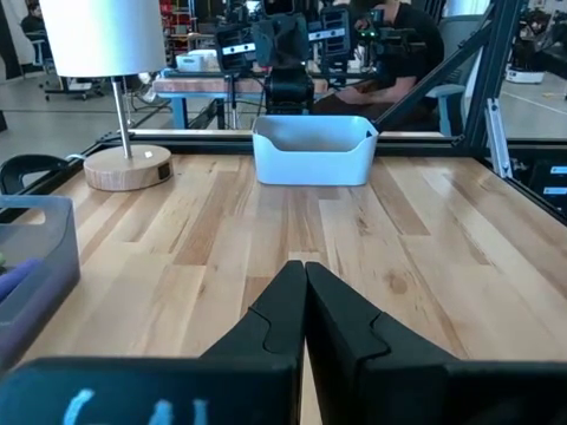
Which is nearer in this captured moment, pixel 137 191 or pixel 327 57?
pixel 327 57

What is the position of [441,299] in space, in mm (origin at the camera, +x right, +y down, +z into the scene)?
(149, 82, 365)

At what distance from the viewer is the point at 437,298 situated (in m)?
0.37

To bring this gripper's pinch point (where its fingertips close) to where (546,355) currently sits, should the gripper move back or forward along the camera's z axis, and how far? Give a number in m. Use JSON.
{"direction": "forward", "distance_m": 0.193}

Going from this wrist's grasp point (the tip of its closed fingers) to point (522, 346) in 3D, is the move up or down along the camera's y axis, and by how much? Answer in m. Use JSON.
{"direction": "down", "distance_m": 0.089}

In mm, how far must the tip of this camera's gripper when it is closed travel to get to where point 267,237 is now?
355

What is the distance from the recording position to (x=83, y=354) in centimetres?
29.5

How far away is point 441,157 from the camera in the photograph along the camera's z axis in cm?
74.5

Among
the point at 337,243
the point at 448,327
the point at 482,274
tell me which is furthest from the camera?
the point at 337,243

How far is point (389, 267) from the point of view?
41.0 centimetres

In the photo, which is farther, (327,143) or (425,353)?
(327,143)

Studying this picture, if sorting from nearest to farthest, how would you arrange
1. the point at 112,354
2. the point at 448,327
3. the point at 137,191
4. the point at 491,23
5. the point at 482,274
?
the point at 112,354
the point at 448,327
the point at 482,274
the point at 137,191
the point at 491,23

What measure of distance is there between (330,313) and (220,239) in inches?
15.45

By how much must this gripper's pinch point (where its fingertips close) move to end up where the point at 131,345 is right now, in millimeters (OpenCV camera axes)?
(-131, 88, 195)

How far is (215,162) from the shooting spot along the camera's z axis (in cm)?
70.8

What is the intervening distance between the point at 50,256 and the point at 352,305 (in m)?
0.33

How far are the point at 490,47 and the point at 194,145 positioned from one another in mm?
558

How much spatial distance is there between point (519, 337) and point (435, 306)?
0.07 m

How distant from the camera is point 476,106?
708 mm

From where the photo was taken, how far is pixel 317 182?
604mm

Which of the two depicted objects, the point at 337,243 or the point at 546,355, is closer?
the point at 546,355

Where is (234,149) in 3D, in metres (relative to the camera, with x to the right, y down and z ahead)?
(-0.097, -0.124, 0.750)

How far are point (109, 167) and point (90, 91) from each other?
482.4cm

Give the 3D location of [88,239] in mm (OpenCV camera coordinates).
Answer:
(-236, 32, 453)

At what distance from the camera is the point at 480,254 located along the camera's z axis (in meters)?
0.43

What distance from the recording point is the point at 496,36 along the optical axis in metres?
0.65

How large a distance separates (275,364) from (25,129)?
14.848 ft
